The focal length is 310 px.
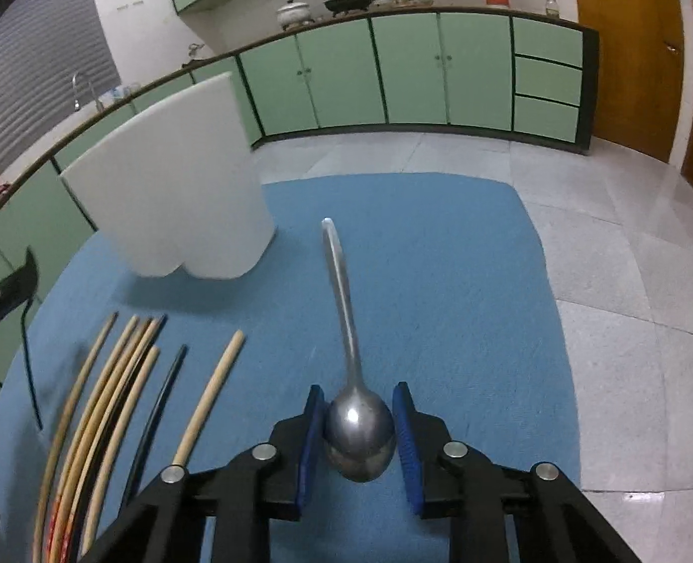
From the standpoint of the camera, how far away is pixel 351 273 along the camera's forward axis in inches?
7.07

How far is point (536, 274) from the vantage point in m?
0.152

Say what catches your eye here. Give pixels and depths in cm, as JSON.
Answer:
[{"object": "steel spoon", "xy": [358, 424], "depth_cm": 10.3}]

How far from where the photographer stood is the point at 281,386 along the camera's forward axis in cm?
13.6

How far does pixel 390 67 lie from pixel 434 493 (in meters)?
1.855

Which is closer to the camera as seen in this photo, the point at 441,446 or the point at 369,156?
the point at 441,446

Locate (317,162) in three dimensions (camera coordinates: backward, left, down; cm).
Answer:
(-156.2, 15.6, -63.6)

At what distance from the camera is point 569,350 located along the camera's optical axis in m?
0.596

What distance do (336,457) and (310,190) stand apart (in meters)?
0.218

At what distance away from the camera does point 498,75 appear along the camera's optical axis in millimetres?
1190

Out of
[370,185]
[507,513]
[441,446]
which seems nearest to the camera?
[507,513]

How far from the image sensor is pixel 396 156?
1438 mm

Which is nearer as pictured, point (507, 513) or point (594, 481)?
point (507, 513)

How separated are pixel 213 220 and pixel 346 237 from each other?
0.086 metres

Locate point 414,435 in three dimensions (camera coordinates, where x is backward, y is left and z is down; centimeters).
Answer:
(-8.2, -2.0, 4.6)

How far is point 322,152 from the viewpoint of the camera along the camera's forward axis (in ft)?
5.480

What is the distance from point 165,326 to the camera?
18.2 centimetres

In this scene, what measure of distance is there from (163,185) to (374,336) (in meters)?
0.136
